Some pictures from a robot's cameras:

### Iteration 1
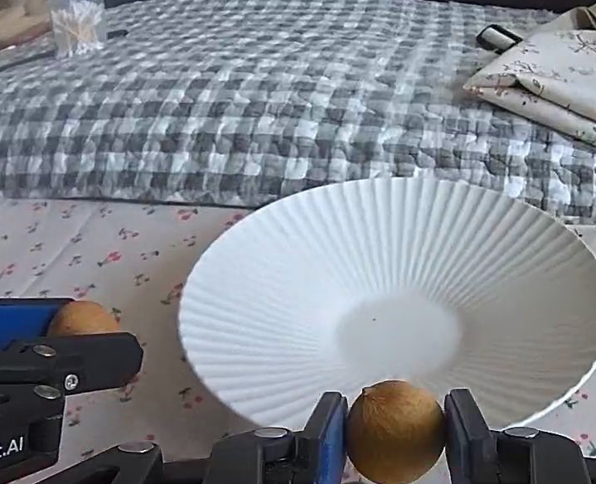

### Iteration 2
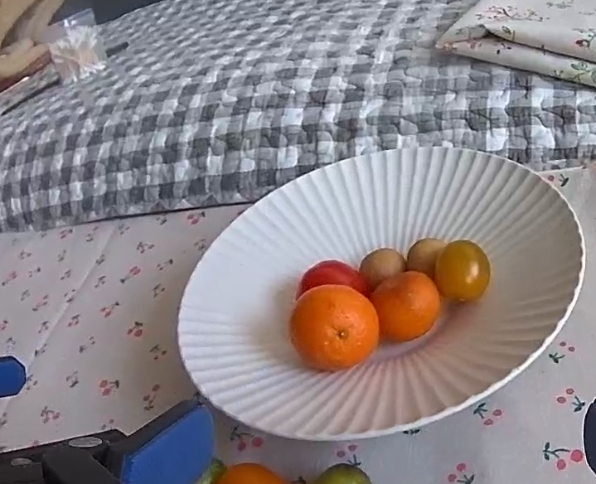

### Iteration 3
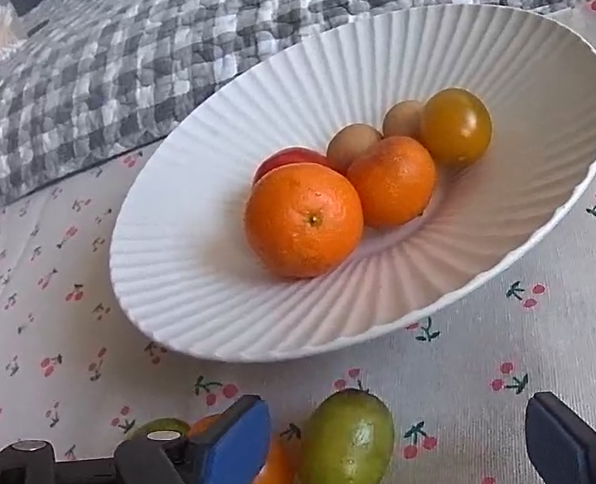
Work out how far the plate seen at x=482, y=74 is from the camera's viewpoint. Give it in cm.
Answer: 26.4
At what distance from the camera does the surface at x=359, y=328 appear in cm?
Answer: 16.8
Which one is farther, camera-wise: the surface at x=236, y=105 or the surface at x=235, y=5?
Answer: surface at x=235, y=5
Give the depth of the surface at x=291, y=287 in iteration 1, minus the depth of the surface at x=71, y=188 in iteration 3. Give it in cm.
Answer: -8.0
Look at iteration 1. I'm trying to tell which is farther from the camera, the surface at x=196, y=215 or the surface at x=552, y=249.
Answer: surface at x=196, y=215
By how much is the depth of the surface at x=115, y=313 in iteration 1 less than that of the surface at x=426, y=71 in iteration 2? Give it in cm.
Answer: 7.3
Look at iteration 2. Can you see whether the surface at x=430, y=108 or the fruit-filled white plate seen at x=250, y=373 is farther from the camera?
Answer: surface at x=430, y=108
